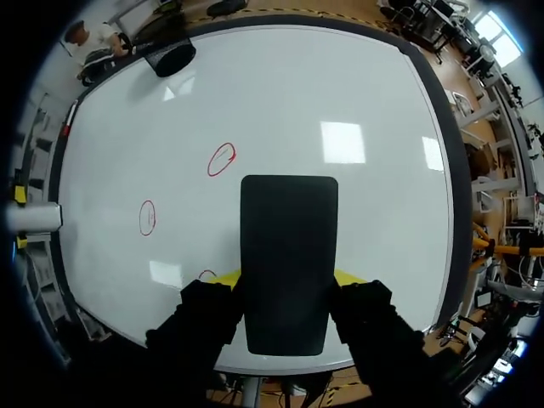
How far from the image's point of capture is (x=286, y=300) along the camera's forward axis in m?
0.084

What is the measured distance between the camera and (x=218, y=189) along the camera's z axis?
18.8 cm

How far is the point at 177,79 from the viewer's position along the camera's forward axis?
0.636ft

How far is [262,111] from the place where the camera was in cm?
19.3

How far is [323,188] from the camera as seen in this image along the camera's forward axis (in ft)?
0.279

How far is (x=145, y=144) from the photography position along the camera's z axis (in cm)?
18.7

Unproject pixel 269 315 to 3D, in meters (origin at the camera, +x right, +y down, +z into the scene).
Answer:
(-0.007, 0.061, 0.084)

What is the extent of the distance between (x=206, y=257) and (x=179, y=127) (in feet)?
0.552

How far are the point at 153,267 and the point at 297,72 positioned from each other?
32.6 cm

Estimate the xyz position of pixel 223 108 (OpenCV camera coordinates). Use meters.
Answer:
(-0.073, -0.120, 0.192)

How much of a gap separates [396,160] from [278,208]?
19.5cm

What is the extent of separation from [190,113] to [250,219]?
0.195 m

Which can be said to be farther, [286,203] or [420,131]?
[420,131]

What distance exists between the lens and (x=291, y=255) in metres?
0.085

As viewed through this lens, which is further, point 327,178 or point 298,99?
point 298,99

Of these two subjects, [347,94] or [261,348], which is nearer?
[261,348]

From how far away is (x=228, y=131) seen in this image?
19.1 cm

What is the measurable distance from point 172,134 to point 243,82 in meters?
0.116

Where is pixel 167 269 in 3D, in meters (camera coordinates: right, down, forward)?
(-0.146, 0.082, 0.181)

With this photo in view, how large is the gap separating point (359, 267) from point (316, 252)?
0.135 m

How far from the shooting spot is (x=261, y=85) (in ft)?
0.641
